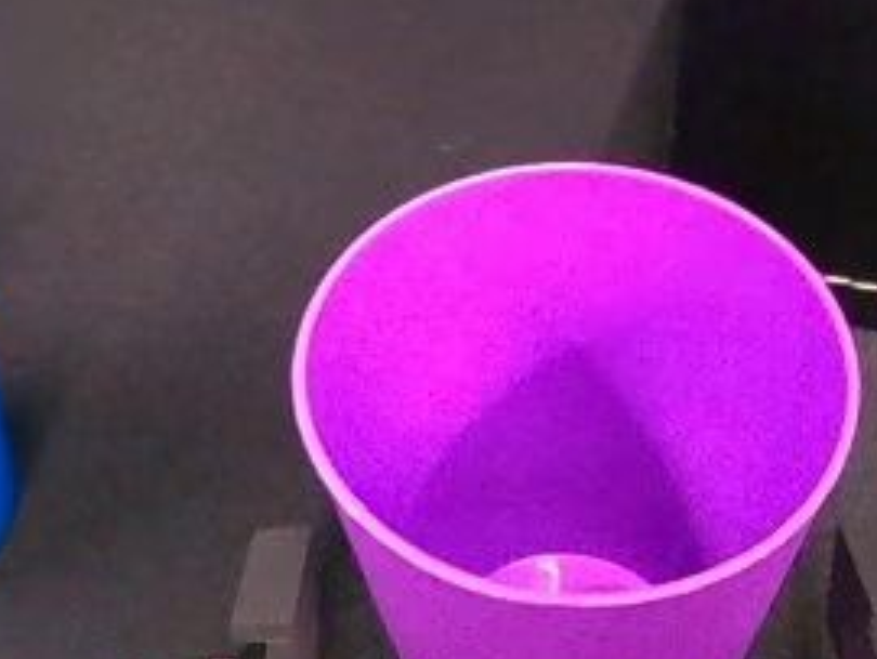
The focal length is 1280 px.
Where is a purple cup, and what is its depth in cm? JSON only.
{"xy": [579, 374], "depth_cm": 18.9}
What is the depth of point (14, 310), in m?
0.261
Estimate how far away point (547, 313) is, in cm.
18.2
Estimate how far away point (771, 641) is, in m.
0.204
